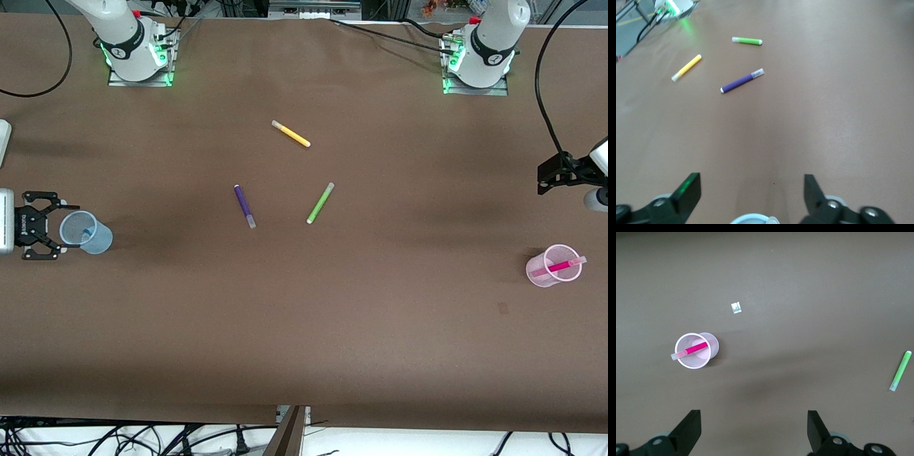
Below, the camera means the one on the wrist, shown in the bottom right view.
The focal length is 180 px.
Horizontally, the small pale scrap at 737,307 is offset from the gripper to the left.
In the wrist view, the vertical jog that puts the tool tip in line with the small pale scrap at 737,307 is 14.1 cm up.
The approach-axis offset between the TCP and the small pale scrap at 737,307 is 37.5 cm.
